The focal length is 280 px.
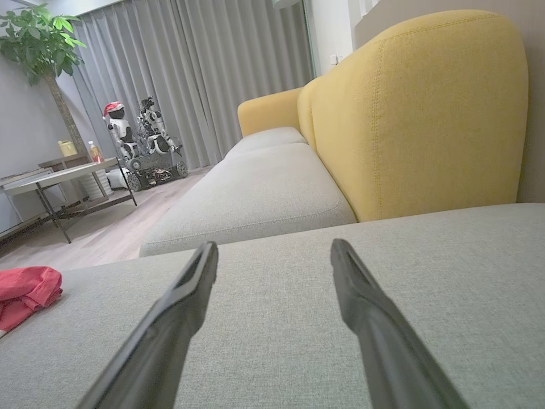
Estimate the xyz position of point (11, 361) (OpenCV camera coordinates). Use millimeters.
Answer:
(-300, 179, 293)

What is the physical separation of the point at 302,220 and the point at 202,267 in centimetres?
56.4

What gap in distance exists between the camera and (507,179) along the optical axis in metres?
0.55

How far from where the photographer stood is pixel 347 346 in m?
0.23

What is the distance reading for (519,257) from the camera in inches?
11.45

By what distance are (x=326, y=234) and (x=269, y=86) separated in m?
3.50

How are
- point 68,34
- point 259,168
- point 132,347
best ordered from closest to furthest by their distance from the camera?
point 132,347 < point 259,168 < point 68,34

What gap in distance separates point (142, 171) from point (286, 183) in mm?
2919

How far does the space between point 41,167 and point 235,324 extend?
10.586 feet

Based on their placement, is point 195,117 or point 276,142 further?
point 195,117

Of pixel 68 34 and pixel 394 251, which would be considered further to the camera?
pixel 68 34

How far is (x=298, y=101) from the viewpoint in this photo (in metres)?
2.52

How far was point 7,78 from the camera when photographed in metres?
2.66

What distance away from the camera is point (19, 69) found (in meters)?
2.81

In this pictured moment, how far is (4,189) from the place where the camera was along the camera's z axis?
195.6cm

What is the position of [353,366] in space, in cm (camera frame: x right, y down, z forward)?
(6.3, 12.6, 20.8)

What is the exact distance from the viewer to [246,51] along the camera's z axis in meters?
3.50

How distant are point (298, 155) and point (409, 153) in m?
0.70

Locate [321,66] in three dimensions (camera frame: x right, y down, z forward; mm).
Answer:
(480, -1351, 2851)

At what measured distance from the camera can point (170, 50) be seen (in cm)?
352.0

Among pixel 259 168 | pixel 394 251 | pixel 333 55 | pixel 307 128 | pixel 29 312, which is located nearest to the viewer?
pixel 394 251

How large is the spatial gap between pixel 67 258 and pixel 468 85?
2.04m

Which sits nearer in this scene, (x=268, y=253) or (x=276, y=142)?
(x=268, y=253)
